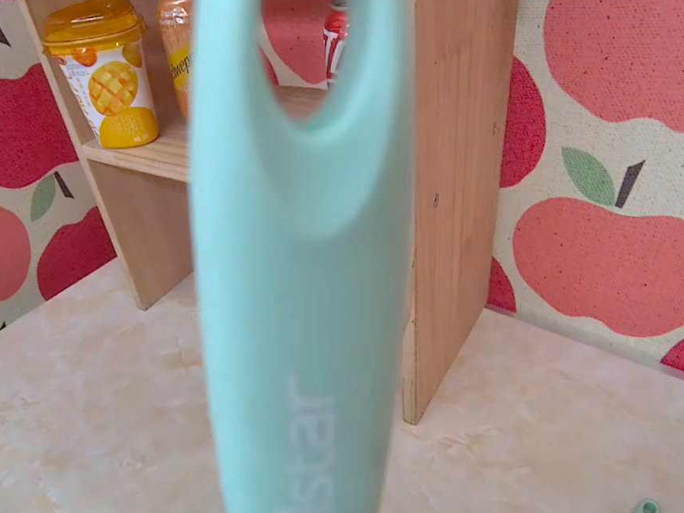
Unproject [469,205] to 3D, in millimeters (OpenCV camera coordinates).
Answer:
(111, -40, 493)

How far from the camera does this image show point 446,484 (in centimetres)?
44.9

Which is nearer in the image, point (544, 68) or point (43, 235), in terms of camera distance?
point (544, 68)

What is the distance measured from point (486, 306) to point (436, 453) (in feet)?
0.72

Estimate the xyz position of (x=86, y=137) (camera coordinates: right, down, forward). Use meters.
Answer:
(-0.272, -0.115, 0.557)

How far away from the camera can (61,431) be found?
525 mm

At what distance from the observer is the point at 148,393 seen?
56.1cm

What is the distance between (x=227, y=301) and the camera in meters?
0.05

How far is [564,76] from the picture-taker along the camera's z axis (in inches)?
20.31

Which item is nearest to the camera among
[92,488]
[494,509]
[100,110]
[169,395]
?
[494,509]

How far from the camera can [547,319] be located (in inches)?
24.51

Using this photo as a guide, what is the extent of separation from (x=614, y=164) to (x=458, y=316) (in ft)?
0.62

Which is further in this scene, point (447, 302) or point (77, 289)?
point (77, 289)

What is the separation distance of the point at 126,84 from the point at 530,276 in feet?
1.51

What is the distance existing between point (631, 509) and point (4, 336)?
0.72m

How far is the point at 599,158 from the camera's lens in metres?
0.53

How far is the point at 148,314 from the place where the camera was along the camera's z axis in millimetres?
676
